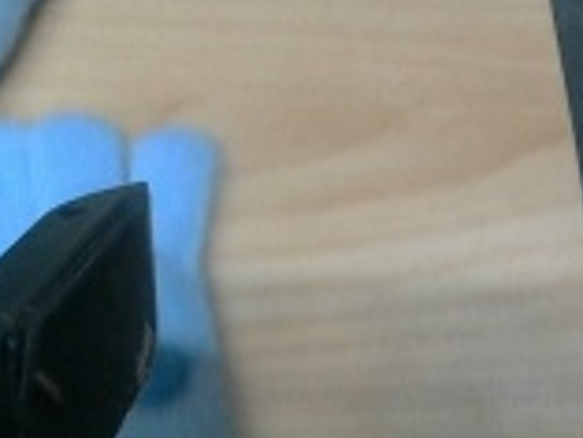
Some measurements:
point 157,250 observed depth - 0.16 m
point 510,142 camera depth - 0.19 m
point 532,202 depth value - 0.18 m
